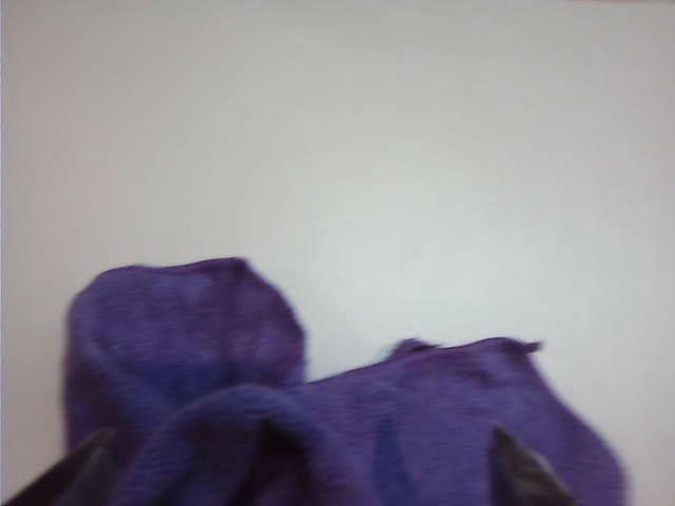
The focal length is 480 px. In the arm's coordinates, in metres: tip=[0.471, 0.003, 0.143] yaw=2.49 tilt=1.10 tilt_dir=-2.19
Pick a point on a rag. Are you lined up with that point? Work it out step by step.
Rag: at (348, 411)
Where the gripper would land if lowered straight down: (318, 480)
Offset right in the image ≈ 0.007 m
Offset up in the image ≈ 0.025 m
Image right, in the arm's axes = (cos(yaw), sin(yaw)) = (cos(2.49), sin(2.49)) = (-0.795, 0.606)
Image up, in the arm's axes = (-sin(yaw), cos(yaw)) = (-0.606, -0.795)
Move = offset right * image right + offset up * image up = 0.007 * (-0.795, 0.606) + 0.025 * (-0.606, -0.795) = (-0.021, -0.016) m
New position = tip + move = (0.471, 0.003) + (-0.021, -0.016) = (0.450, -0.013) m
Length of the move = sqrt((-0.021)^2 + (-0.016)^2) = 0.026 m
Lined up (within 0.02 m)? 0.026 >= 0.02, so no
